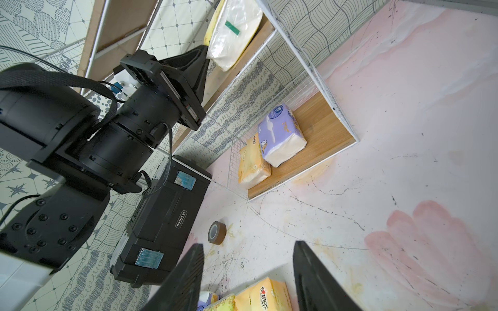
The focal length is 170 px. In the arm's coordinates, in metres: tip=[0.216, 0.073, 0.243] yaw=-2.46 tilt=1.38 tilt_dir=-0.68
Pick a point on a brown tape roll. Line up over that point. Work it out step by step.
Brown tape roll: at (216, 232)
Spot straight below the gripper: (392, 308)
Offset right in the picture ≈ -0.339 m
Offset up in the picture ≈ 0.180 m
Picture right, in the arm's axes = (cos(yaw), sin(yaw)) = (cos(-2.46), sin(-2.46)) = (-0.777, -0.630)
Picture up, in the arm's axes = (-sin(yaw), cos(yaw)) = (0.630, -0.777)
Move = offset right * picture right + offset up * picture up = -0.339 * (-0.777, -0.630) + 0.180 * (0.630, -0.777) = (0.377, 0.074) m
Goal = tip + move = (0.216, 0.073) + (0.377, 0.074) = (0.593, 0.147) m
Length of the move = sqrt(0.377^2 + 0.074^2) = 0.384 m
Lined up already (within 0.02 m)? 0.384 >= 0.02, so no
